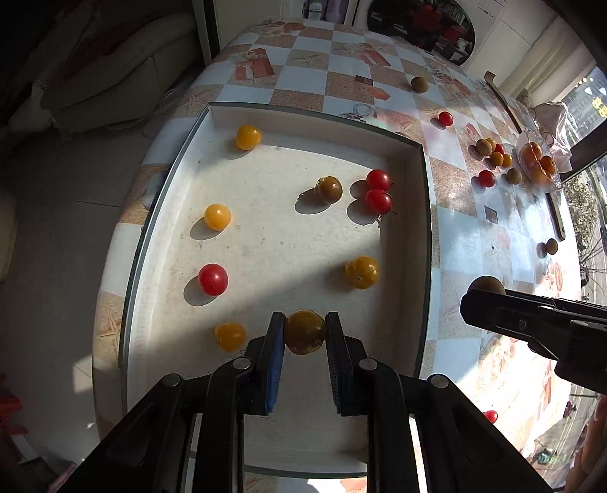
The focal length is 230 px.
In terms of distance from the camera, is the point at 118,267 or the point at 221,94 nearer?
the point at 118,267

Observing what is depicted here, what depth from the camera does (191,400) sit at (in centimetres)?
6.1

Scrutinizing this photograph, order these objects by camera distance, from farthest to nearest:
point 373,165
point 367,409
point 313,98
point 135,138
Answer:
point 135,138 > point 313,98 > point 373,165 > point 367,409

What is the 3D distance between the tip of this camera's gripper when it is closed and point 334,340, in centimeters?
3.8

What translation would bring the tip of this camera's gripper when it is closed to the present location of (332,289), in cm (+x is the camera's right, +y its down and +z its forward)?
(2.0, -1.1, 4.6)

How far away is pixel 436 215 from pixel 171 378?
0.801 ft

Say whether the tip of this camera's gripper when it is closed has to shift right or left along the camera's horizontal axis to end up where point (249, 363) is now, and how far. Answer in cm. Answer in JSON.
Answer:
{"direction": "left", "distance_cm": 2.0}

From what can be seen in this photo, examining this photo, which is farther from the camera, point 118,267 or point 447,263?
point 447,263

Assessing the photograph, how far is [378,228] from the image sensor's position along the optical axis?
0.194m

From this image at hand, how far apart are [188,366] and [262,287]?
0.088 metres

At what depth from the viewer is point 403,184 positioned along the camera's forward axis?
21.0 centimetres

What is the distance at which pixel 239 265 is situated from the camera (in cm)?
17.4

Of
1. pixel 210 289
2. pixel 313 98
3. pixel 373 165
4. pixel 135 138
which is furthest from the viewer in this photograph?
pixel 135 138

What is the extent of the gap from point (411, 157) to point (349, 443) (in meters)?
0.271

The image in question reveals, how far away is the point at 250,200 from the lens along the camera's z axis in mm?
188

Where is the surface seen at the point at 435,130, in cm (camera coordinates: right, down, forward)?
(17.1, -16.9, 24.0)

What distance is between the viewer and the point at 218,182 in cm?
19.0

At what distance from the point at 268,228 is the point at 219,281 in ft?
0.191

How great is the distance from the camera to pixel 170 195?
0.528ft

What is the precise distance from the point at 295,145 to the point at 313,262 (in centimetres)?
11.6

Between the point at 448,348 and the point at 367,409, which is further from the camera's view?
the point at 448,348

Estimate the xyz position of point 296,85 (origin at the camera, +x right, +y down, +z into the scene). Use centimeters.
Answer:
(-1.1, -21.8, 23.6)

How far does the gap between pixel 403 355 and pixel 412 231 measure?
4.09 inches

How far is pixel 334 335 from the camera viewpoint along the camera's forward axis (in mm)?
99

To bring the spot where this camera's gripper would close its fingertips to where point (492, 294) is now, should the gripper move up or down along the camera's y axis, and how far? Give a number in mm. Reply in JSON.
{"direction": "up", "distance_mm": 18}

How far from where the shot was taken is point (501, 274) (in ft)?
0.657

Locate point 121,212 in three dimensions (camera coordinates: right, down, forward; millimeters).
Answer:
(-180, -46, 174)
